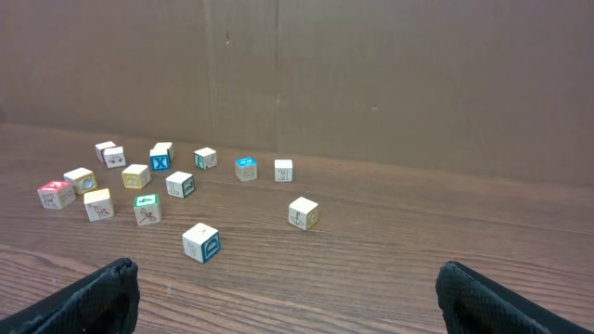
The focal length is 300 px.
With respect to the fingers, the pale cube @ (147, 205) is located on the left.
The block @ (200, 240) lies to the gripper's left.
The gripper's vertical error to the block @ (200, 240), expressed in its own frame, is 14.8cm down.
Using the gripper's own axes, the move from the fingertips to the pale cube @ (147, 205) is 19.9cm left, 14.4cm down and 27.0cm forward.
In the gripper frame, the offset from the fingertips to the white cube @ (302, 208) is 0.9cm right, 14.9cm down and 27.4cm forward.
